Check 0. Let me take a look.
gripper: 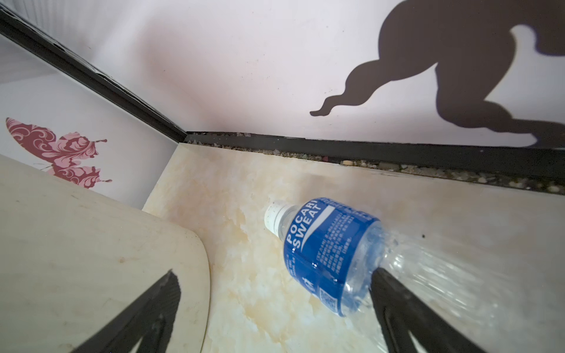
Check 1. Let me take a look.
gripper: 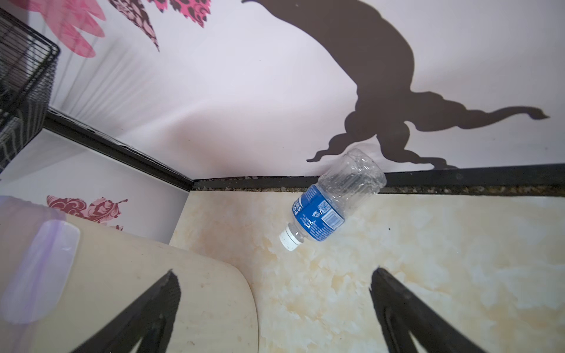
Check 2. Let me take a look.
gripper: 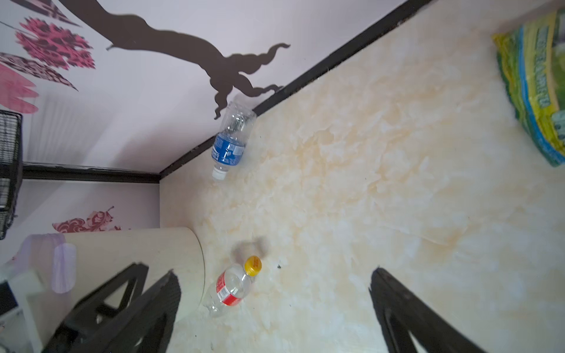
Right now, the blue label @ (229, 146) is 13.2 inches from the gripper tips.
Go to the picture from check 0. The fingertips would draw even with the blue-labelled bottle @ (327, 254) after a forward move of 0.8 inches.
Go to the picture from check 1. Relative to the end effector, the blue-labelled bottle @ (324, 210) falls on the right.
